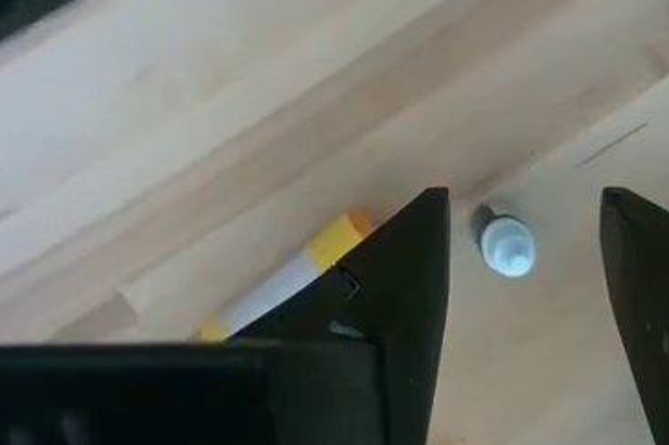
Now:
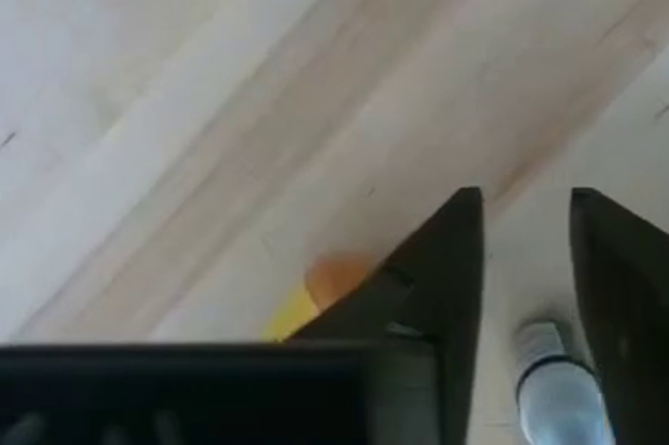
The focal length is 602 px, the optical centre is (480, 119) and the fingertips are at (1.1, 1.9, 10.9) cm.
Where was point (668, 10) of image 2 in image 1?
[602, 102]
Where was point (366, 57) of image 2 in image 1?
[405, 87]
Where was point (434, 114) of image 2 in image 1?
[441, 133]
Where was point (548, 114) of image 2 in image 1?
[512, 150]
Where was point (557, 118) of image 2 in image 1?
[517, 153]
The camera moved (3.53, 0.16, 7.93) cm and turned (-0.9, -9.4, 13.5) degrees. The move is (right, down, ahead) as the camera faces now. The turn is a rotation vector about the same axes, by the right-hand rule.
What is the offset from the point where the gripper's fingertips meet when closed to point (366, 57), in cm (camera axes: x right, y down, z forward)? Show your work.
Match in image 1: (405, 87)
Lens distortion: small
Without the rotation = (405, 87) rotated by (0.9, 9.4, -13.5) degrees = (497, 85)
Disparity in x = 497 - 366 = 131 px
Pixels from centre = 497 - 480 = 17 px
Depth = (focal length * move right - pixels from centre * move ahead) / disparity = (602 * 3.53 - 17 * 7.93) / 131 = (2125.06 - 134.81) / 131 = 1990.25 / 131 = 15.2 cm
Right of the camera = (x - centre x) * depth / focal length = (366 - 480) * 15.2 / 602 = -2.9 cm
Down from the camera = (y - centre y) * depth / focal length = (57 - 119) * 15.2 / 602 = -1.6 cm
From the fingertips = (right, down, depth) - fingertips = (-2.9, -1.6, 15.2) - (1.1, 1.9, 10.9) = (-4.0, -3.5, 4.3) cm
Between the fingers? no
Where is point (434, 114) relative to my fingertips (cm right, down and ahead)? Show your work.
Match in image 1: (441, 133)
Lens distortion: small
Without the rotation = (441, 133) rotated by (0.9, 9.4, -13.5) degrees = (542, 121)
Disparity in x = 542 - 434 = 108 px
Pixels from centre = 542 - 480 = 62 px
Depth = (focal length * move right - pixels from centre * move ahead) / disparity = (602 * 3.53 - 62 * 7.93) / 108 = (2125.06 - 491.66) / 108 = 1633.4 / 108 = 15.1 cm
Right of the camera = (x - centre x) * depth / focal length = (434 - 480) * 15.1 / 602 = -1.2 cm
Down from the camera = (y - centre y) * depth / focal length = (114 - 119) * 15.1 / 602 = -0.1 cm
From the fingertips = (right, down, depth) - fingertips = (-1.2, -0.1, 15.1) - (1.1, 1.9, 10.9) = (-2.3, -2.0, 4.2) cm
Between the fingers? no
